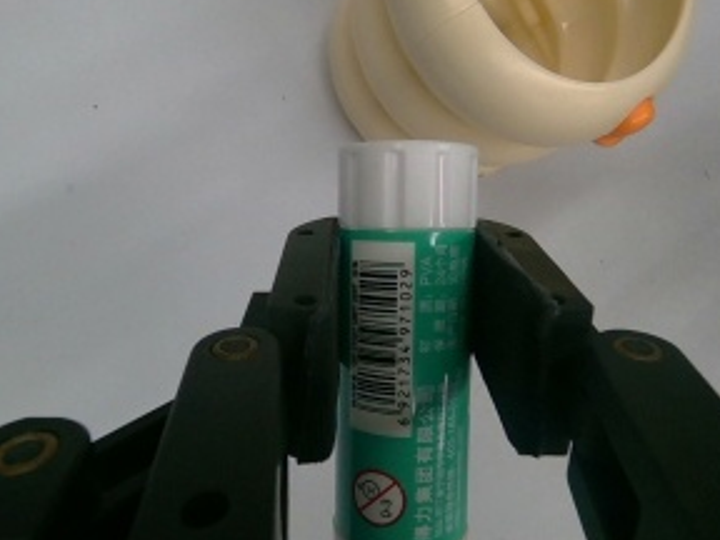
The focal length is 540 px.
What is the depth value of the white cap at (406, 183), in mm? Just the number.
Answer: 81
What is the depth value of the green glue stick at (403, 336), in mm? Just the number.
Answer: 83
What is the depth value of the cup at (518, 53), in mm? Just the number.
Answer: 143
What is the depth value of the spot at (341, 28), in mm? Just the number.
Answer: 205
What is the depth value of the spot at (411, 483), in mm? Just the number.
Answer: 83
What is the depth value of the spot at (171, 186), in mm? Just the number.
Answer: 210
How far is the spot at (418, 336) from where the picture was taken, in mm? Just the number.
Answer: 82
